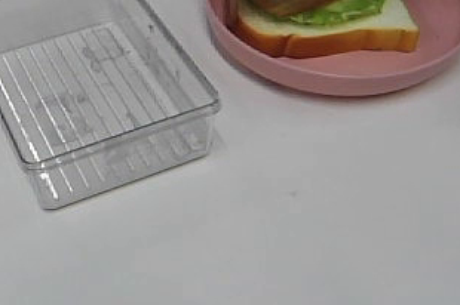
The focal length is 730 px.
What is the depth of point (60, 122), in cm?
52.6
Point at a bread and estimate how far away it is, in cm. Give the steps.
Pixel: (388, 30)
Opposite edges: (235, 29), (413, 20)
Size in the image = sqrt((413 - 235)^2 + (29 - 20)^2) = 178 px
Real size: about 13.2 cm
Depth = focal length * real size / size in the image = 730 * 13.2 / 178 = 54.1 cm
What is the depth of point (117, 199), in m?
0.477
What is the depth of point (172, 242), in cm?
45.2
